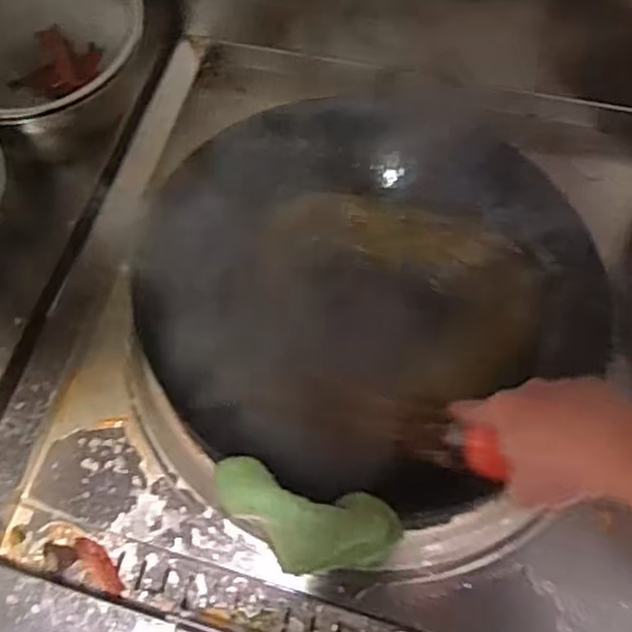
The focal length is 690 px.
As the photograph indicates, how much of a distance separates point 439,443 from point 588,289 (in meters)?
0.239

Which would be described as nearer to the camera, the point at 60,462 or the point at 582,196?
the point at 60,462

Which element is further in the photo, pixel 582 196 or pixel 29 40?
pixel 582 196

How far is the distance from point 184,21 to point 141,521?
0.669m

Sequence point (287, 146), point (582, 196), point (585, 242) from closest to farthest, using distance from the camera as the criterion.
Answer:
point (585, 242)
point (287, 146)
point (582, 196)

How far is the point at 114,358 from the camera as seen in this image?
827 mm

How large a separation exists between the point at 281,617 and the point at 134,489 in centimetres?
19.7

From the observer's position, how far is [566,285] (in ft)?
2.357

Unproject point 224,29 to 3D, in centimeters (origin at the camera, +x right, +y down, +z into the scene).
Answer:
(-13.2, -41.4, 96.4)

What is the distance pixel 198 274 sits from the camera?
640 millimetres

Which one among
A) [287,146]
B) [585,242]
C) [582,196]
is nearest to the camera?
[585,242]

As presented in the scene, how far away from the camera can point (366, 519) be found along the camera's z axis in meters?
0.540

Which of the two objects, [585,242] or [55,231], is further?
[55,231]

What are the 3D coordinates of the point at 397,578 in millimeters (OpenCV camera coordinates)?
(77, 253, 714)

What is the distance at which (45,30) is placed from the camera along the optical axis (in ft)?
2.694

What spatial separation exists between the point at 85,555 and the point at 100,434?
0.125 meters

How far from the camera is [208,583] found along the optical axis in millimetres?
712

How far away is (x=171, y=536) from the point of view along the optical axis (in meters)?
0.728

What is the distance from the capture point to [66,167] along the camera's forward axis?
81.9 centimetres

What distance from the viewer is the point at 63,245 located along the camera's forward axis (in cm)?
82.7

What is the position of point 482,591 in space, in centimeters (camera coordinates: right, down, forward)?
(15.5, 26.0, 70.9)

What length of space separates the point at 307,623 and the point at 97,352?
37.4 centimetres

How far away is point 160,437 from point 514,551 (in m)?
0.378
